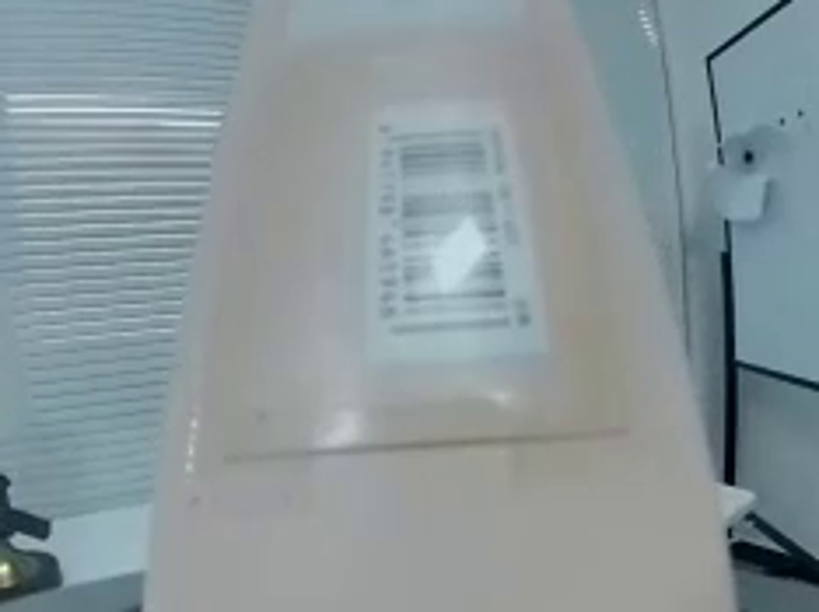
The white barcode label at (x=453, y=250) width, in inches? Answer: 1.1
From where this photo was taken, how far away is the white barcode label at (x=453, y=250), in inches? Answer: 3.7
